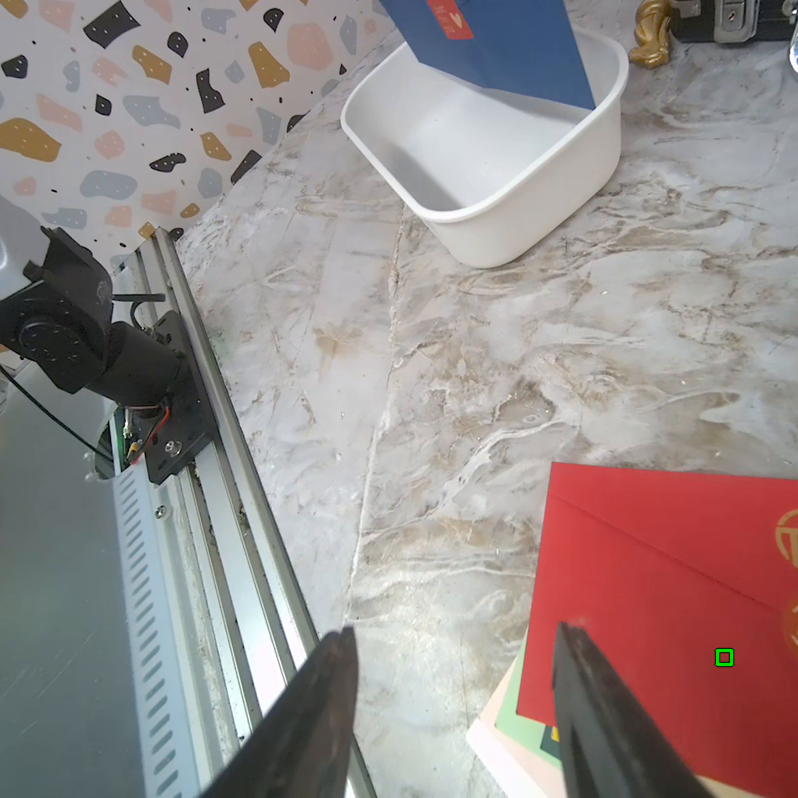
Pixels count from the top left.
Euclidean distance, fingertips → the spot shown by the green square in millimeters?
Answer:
143
